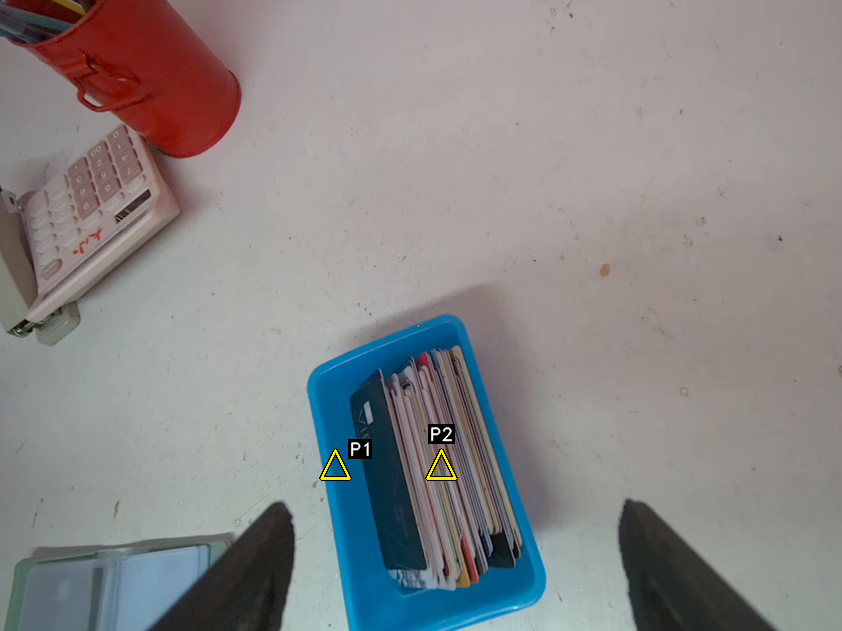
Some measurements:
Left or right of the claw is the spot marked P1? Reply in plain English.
To center on the spot marked P1, the arm must translate left.
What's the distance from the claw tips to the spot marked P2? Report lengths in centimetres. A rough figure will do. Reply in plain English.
The distance from the fingertips to the spot marked P2 is 11 cm.
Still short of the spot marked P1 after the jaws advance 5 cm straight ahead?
yes
